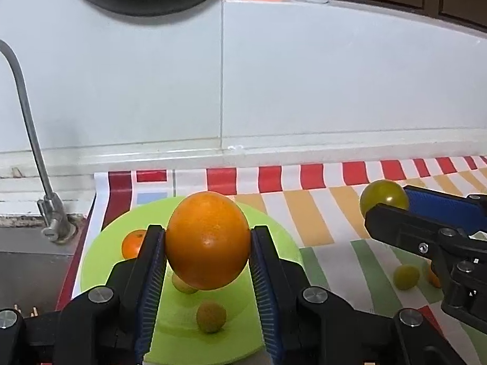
- Estimate how far from the lens the orange fruit at (x=206, y=237) is. A rough figure will do.
- 4 inches
- Report the depth value at the green plate. A rough figure will do.
- 9 inches
- Between the green plate at (x=179, y=344) and the orange fruit at (x=206, y=237), how far is it? A rough figure will do.
- 7 inches
